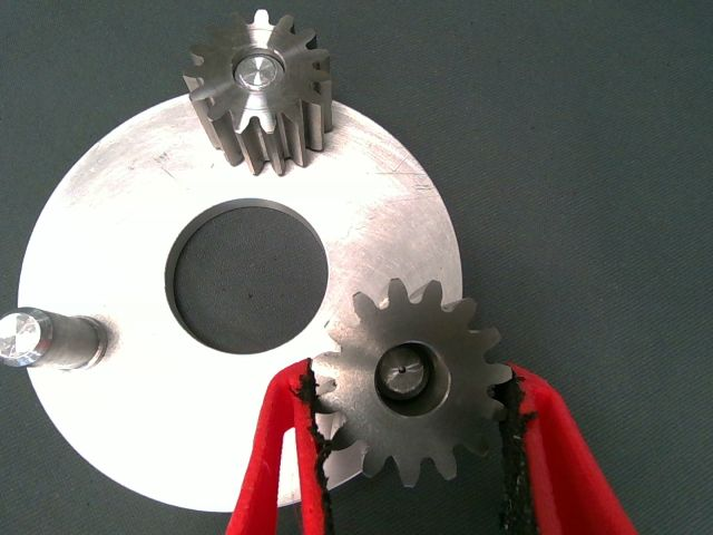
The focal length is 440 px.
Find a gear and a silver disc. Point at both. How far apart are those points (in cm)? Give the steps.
Gear: pixel (259, 83), depth ~ 12.0 cm
Silver disc: pixel (162, 417), depth ~ 12.1 cm
Offset in the image plane ~ 9.7 cm
Depth offset = 12.1 - 12.0 = 0.1 cm
Distance = sqrt(offset in the image plane**2 + depth offset**2) = sqrt(9.7**2 + 0.1**2) = 9.7 cm
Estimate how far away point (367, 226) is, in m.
0.14
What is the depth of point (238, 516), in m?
0.07
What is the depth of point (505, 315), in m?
0.14
